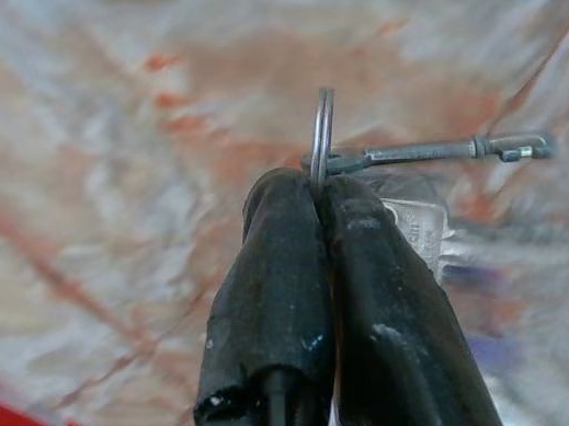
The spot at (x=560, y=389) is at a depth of 781 mm.
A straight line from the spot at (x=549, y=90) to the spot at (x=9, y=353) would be 487 mm long.
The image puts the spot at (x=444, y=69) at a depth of 270 mm.
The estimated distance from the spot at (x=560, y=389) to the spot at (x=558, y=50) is 739 mm.
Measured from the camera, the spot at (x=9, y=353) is 402 mm away.
